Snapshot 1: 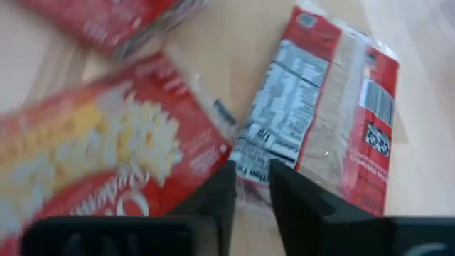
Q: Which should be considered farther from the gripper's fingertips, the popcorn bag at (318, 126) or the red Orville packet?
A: The red Orville packet.
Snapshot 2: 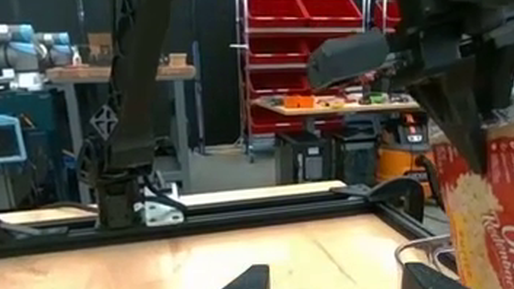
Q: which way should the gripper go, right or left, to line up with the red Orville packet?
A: Right.
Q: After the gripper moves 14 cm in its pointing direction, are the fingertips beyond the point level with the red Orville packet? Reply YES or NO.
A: NO.
